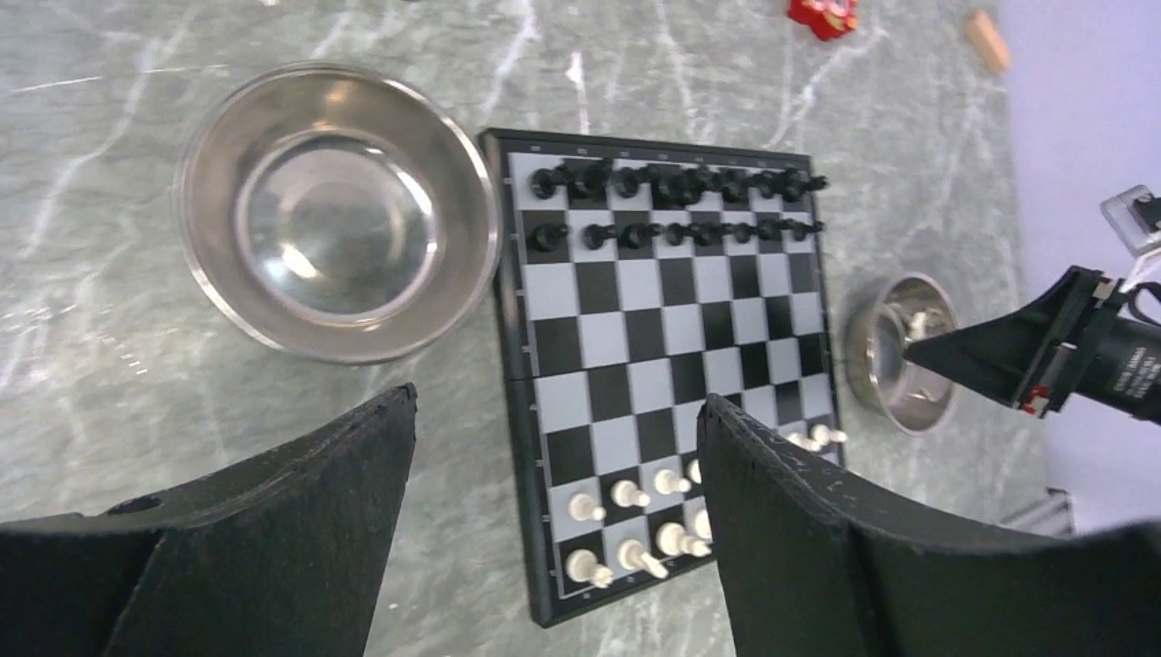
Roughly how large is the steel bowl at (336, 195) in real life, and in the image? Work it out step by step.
Actual size ≈ 13.8 cm
Edges: (235, 324), (436, 106)
Size in pixels = √((436 − 235)² + (324 − 106)²) = 297 px
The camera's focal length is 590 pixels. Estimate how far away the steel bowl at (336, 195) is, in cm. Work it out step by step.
Depth = focal length × actual size / size in pixels = 590 × 13.8 / 297 = 27.4 cm
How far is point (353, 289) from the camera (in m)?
0.30
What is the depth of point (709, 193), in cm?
41.1
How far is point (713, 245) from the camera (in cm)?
41.1
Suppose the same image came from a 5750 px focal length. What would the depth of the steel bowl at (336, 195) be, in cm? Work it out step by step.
Depth = focal length × actual size / size in pixels = 5750 × 13.8 / 297 = 267.2 cm
